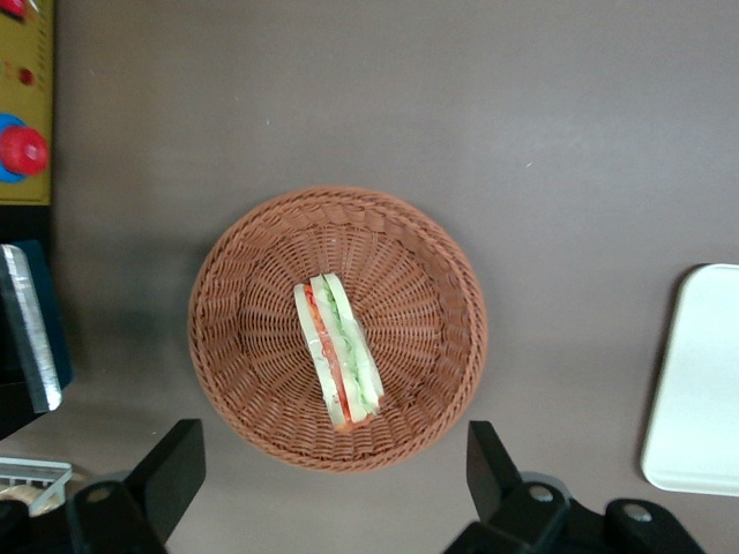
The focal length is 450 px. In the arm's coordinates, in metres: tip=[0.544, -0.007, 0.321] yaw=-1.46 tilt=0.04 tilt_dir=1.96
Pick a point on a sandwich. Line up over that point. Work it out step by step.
Sandwich: at (336, 352)
Where the gripper would land: (370, 281)
Offset right in the picture ≈ -0.028 m
Offset up in the picture ≈ -0.051 m
Picture right, in the arm's axes = (cos(yaw), sin(yaw)) = (cos(-1.46), sin(-1.46)) = (0.111, -0.994)
Picture up, in the arm's axes = (-sin(yaw), cos(yaw)) = (0.994, 0.111)
Move = offset right × picture right + offset up × picture up = -0.028 × (0.111, -0.994) + (-0.051) × (0.994, 0.111) = (-0.054, 0.022) m
New position = tip + move = (0.544, -0.007) + (-0.054, 0.022) = (0.490, 0.015) m
Length of the move = √((-0.054)² + 0.022²) = 0.058 m
Lined up already (within 0.02 m)? 0.058 ≥ 0.02, so no
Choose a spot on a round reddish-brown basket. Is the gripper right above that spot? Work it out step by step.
Round reddish-brown basket: at (422, 248)
Where the gripper would land: (370, 281)
Offset right in the picture ≈ 0.052 m
Offset up in the picture ≈ 0.035 m
Picture right, in the arm's axes = (cos(yaw), sin(yaw)) = (cos(-1.46), sin(-1.46)) = (0.111, -0.994)
Picture up, in the arm's axes = (-sin(yaw), cos(yaw)) = (0.994, 0.111)
Move = offset right × picture right + offset up × picture up = 0.052 × (0.111, -0.994) + 0.035 × (0.994, 0.111) = (0.041, -0.048) m
New position = tip + move = (0.544, -0.007) + (0.041, -0.048) = (0.585, -0.055) m
Length of the move = √(0.041² + (-0.048)²) = 0.063 m
Lined up (within 0.02 m)? 0.063 ≥ 0.02, so no
